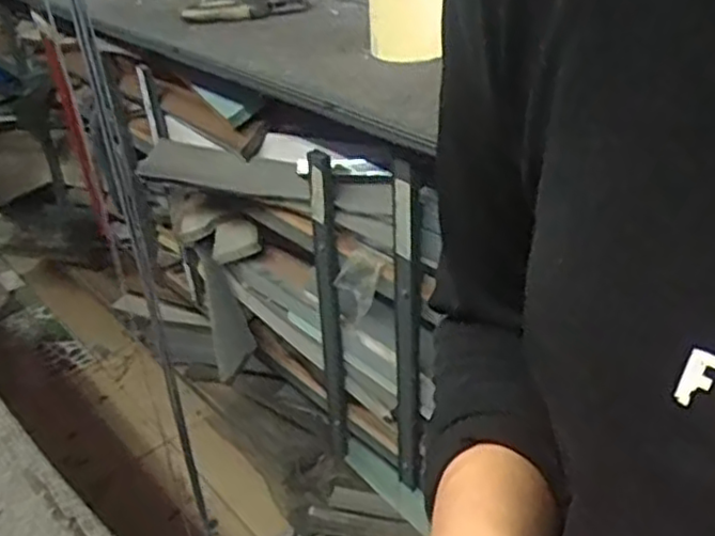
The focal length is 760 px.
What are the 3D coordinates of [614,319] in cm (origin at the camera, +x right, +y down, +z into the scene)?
(8.7, 1.8, 26.4)

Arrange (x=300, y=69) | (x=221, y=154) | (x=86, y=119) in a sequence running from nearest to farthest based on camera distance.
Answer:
(x=300, y=69), (x=221, y=154), (x=86, y=119)

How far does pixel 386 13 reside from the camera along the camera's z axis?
0.885 m

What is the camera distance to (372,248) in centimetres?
96.9

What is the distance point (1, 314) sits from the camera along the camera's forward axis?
2123 millimetres

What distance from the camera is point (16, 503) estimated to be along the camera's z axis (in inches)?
19.08

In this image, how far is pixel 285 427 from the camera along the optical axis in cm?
158.4

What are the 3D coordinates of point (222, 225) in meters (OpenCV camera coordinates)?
(-0.231, -0.072, 1.294)

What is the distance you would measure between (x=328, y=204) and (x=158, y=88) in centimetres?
38.4

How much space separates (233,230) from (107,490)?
0.758 meters

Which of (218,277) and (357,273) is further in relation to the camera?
(218,277)

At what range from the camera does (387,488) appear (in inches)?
51.01

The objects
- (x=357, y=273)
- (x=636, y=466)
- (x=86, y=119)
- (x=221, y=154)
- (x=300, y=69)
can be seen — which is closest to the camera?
(x=636, y=466)

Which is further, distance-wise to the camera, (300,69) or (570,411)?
(300,69)

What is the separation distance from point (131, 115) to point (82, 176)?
0.376 m

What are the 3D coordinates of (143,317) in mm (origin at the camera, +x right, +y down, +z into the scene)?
(-536, 125, 1883)

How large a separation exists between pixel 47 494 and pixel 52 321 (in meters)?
1.778

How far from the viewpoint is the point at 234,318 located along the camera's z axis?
4.260 feet

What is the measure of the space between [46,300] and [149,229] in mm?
770

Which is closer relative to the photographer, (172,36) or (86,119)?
(172,36)

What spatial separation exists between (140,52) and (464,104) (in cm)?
98.1

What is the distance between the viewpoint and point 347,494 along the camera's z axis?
145.7 cm

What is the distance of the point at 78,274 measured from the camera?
2.035 meters
